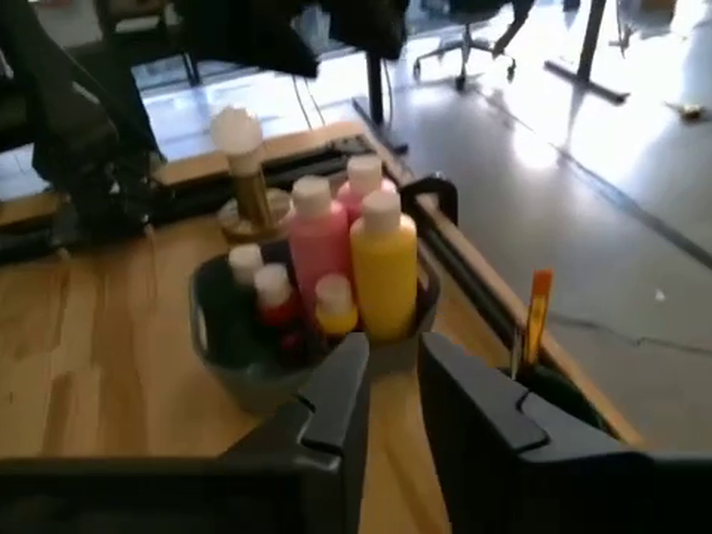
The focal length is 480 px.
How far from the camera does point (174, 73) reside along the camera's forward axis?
133.55 inches

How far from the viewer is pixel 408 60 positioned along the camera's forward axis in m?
3.42

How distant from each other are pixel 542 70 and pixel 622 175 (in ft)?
4.34

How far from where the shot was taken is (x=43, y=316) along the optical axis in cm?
52.3

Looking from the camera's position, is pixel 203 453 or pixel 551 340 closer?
pixel 203 453

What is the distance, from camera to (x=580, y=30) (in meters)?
3.45

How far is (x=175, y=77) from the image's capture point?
3.37 metres

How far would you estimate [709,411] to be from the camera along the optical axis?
1.27 metres

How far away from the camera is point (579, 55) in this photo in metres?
3.09

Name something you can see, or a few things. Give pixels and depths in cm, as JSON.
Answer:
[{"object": "yellow bottle", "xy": [384, 270], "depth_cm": 35.4}, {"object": "tall pink bottle", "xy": [321, 244], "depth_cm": 36.8}]

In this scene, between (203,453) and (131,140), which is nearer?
(203,453)

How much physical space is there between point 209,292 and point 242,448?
1.288 feet

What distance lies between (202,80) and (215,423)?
11.327 ft

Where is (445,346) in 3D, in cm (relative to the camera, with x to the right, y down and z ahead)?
(1.8, 1.6, 9.6)

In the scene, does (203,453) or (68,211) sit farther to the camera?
(68,211)

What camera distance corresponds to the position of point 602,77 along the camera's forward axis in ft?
9.62

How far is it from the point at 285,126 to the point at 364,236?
8.338 feet

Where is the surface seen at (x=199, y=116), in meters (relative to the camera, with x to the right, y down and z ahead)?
(-0.966, -0.928, 2.944)
